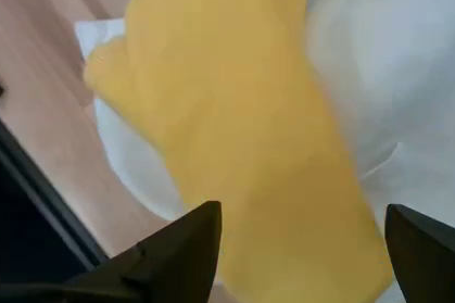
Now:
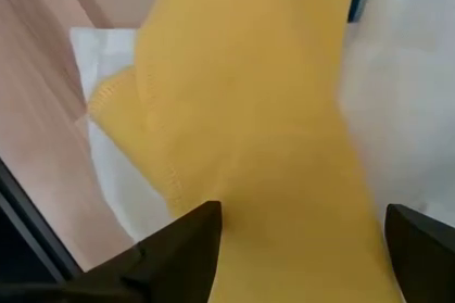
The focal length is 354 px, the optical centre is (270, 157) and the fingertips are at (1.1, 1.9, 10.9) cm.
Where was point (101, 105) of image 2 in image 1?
[97, 72]
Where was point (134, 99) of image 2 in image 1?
[125, 67]
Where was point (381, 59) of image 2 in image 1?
[341, 14]
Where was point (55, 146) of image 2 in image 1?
[70, 132]
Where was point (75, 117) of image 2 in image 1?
[85, 105]
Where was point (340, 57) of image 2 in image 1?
[304, 16]
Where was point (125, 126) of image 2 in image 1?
[120, 92]
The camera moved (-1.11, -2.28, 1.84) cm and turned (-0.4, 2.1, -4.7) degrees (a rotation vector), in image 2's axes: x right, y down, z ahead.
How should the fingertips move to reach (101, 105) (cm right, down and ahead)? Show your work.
In image 1: (97, 72)
Lens distortion: small
With the camera's turn undone = (97, 72) rotated by (0.4, -2.1, 4.7) degrees = (88, 53)
Shift in y = 53 − 105 = -52 px
Pixels from centre = 53 − 157 = -104 px
Depth = (focal length × move down − pixels from centre × move ahead) / shift = (354 × (-2.28) − (-104) × 1.84) / (-52) = (-807.12 − (-191.36)) / (-52) = -615.76 / (-52) = 11.8 cm
Right of the camera = (x − centre x) × depth / focal length = (101 − 270) × 11.8 / 354 = -5.6 cm
Down from the camera = (y − centre y) × depth / focal length = (105 − 157) × 11.8 / 354 = -1.7 cm
From the fingertips = (right, down, depth) − fingertips = (-5.6, -1.7, 11.8) − (1.1, 1.9, 10.9) = (-6.7, -3.6, 0.9) cm
Between the fingers? no
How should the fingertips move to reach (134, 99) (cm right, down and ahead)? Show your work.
In image 1: (125, 67)
Lens distortion: small
With the camera's turn undone = (125, 67) rotated by (0.4, -2.1, 4.7) degrees = (117, 51)
Shift in y = 51 − 99 = -48 px
Pixels from centre = 51 − 157 = -106 px
Depth = (focal length × move down − pixels from centre × move ahead) / shift = (354 × (-2.28) − (-106) × 1.84) / (-48) = (-807.12 − (-195.04)) / (-48) = -612.08 / (-48) = 12.8 cm
Right of the camera = (x − centre x) × depth / focal length = (134 − 270) × 12.8 / 354 = -4.9 cm
Down from the camera = (y − centre y) × depth / focal length = (99 − 157) × 12.8 / 354 = -2.1 cm
From the fingertips = (right, down, depth) − fingertips = (-4.9, -2.1, 12.8) − (1.1, 1.9, 10.9) = (-6.0, -4.0, 1.9) cm
Between the fingers? no
